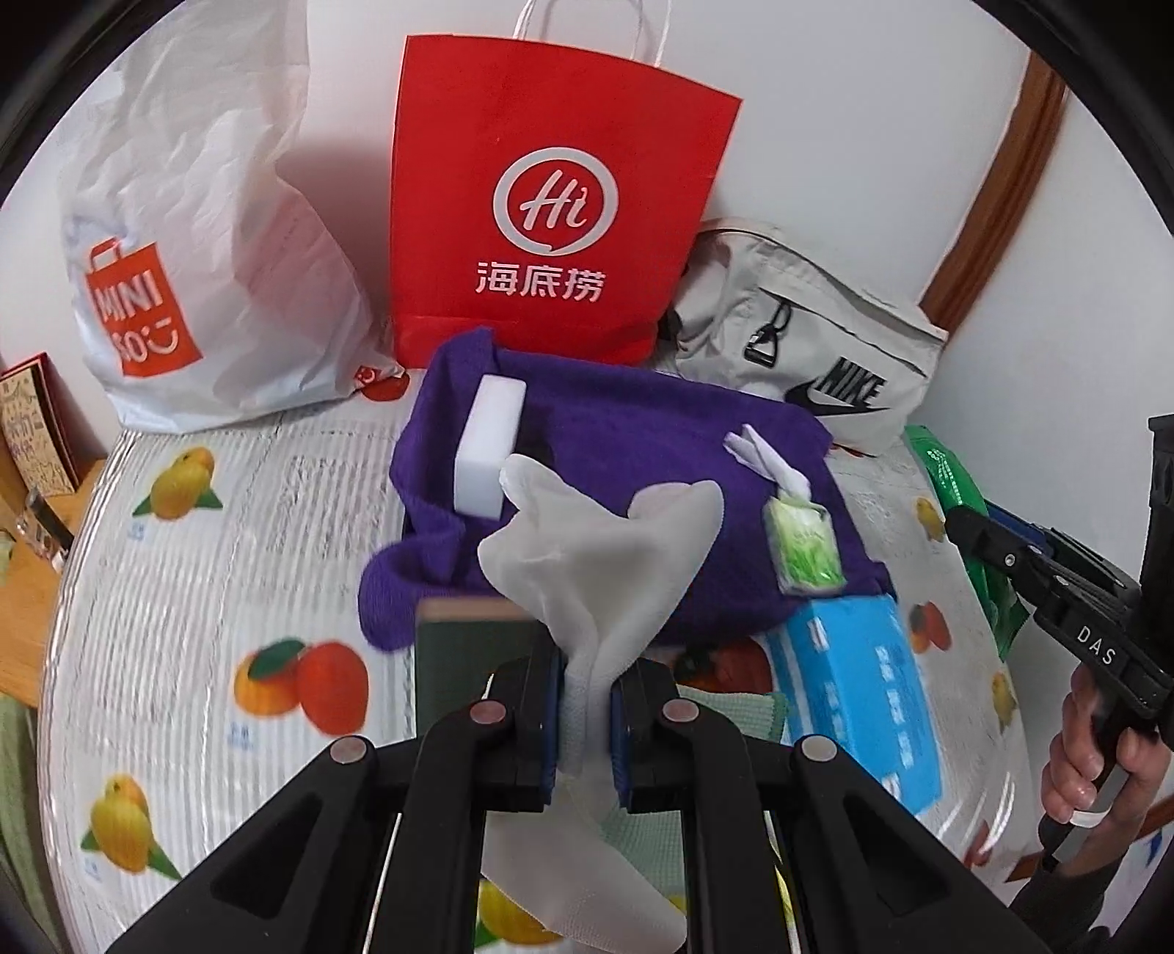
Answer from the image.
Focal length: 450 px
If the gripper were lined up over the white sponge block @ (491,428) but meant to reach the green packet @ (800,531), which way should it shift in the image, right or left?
right
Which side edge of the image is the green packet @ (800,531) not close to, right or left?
left
